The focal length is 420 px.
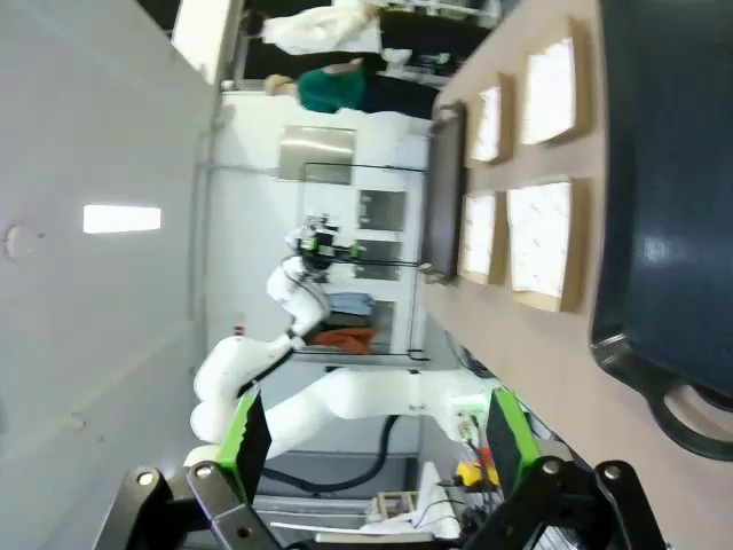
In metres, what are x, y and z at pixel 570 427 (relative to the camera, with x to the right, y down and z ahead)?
(0.209, 0.150, 0.385)

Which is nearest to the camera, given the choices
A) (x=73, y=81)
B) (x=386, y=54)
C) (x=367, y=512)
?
(x=73, y=81)

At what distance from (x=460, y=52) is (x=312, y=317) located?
1.97 m

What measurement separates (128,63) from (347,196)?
8.474ft

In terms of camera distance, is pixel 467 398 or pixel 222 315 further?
pixel 222 315

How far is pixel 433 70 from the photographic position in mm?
2890

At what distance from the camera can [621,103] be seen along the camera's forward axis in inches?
11.59

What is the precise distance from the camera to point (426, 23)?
205.4cm

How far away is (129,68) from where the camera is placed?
2280 mm

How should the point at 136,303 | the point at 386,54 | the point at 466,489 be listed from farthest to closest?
the point at 136,303
the point at 386,54
the point at 466,489

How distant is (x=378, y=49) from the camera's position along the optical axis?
7.284ft

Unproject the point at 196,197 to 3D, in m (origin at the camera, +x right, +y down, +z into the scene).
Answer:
(-1.729, -0.855, 3.790)

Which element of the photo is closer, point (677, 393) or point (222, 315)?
point (677, 393)

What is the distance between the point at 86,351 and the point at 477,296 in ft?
8.27

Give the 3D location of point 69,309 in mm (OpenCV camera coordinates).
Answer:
(-1794, 151, 2006)

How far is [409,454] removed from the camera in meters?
4.51

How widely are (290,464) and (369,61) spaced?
13.487 feet

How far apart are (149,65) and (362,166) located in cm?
241.4

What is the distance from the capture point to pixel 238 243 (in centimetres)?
426.6

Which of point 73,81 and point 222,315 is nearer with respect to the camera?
point 73,81

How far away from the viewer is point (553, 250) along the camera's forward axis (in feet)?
1.40

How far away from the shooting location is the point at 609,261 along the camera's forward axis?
318 mm

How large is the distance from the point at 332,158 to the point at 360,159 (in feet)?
0.96
